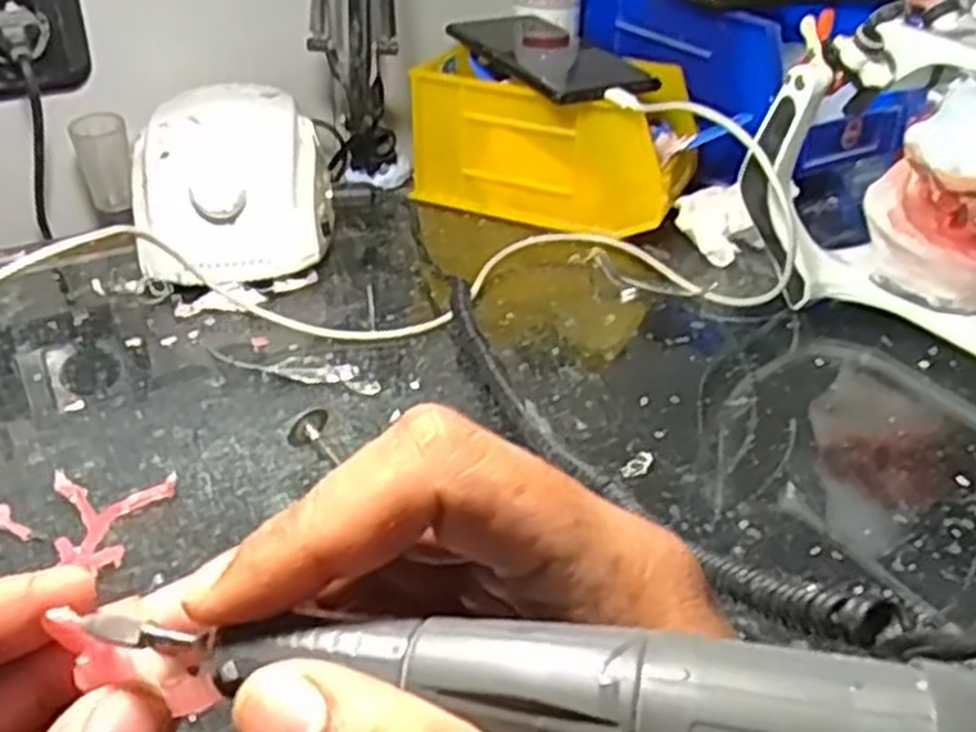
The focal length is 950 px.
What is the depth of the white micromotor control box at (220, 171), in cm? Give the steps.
Endpoints: (131, 184), (330, 184)
True size ~ 11.6 cm
Size in pixels = 330 - 131 = 199 px
Depth = focal length * true size / size in pixels = 950 * 11.6 / 199 = 55.4 cm
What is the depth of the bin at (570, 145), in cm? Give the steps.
Endpoints: (410, 113), (693, 175)
True size ~ 19.2 cm
Size in pixels = sqrt((693 - 410)**2 + (175 - 113)**2) = 290 px
Depth = focal length * true size / size in pixels = 950 * 19.2 / 290 = 62.9 cm
